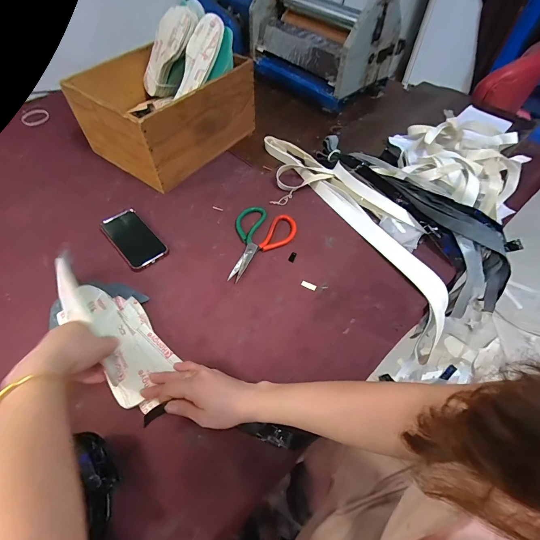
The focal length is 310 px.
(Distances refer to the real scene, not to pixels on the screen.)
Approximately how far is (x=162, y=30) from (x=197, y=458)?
0.82 metres

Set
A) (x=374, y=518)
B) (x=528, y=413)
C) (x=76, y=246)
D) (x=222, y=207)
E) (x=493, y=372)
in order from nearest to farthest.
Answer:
(x=528, y=413), (x=374, y=518), (x=76, y=246), (x=222, y=207), (x=493, y=372)

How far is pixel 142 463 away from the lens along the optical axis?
1.321ft

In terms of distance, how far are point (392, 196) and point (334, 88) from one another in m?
0.38

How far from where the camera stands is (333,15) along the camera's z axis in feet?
2.71

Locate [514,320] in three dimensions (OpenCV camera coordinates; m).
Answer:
(1.007, 0.208, 1.295)

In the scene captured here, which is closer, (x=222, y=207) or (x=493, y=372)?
(x=222, y=207)

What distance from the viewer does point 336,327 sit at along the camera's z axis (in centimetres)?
53.0

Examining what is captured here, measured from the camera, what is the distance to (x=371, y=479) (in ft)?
1.53

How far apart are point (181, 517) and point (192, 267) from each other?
14.52 inches

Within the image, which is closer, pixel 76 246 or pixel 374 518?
pixel 374 518

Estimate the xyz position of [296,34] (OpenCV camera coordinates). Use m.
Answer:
(0.074, -0.649, 0.865)

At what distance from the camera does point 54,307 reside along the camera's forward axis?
0.52 meters

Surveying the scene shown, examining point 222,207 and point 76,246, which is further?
point 222,207

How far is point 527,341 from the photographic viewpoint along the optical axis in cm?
122.0

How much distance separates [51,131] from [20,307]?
0.56 metres

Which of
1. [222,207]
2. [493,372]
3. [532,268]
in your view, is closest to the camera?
[222,207]

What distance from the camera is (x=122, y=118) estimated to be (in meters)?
0.59

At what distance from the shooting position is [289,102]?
0.84m

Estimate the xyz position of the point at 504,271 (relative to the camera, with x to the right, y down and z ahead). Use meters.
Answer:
(0.485, 0.002, 0.651)

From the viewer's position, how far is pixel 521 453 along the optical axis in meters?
0.18

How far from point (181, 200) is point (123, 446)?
464mm

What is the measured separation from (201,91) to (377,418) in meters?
0.64
